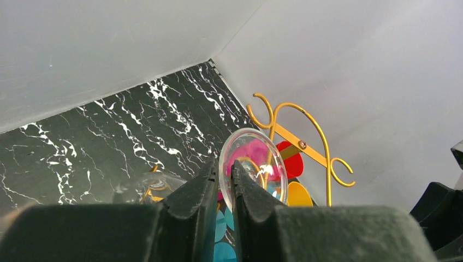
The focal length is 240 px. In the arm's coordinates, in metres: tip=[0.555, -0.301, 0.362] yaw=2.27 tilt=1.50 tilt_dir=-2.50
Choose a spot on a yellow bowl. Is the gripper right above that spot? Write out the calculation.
Yellow bowl: pixel (300, 199)
Where the gripper would land: (95, 240)
Offset right in the picture ≈ 0.341 m
Offset up in the picture ≈ 0.096 m
Picture right, in the arm's axes = (cos(yaw), sin(yaw)) = (cos(2.27), sin(2.27)) = (-0.644, 0.765)
Picture up, in the arm's axes = (-sin(yaw), cos(yaw)) = (-0.765, -0.644)
Move = offset right · picture right + offset up · picture up = 0.341 · (-0.644, 0.765) + 0.096 · (-0.765, -0.644) = (-0.293, 0.199) m
Goal = tip + move = (0.555, -0.301) + (-0.293, 0.199) = (0.262, -0.102) m
Distance to move = √((-0.293)² + 0.199²) = 0.354 m
Lined up (within 0.02 m)? 0.354 ≥ 0.02, so no
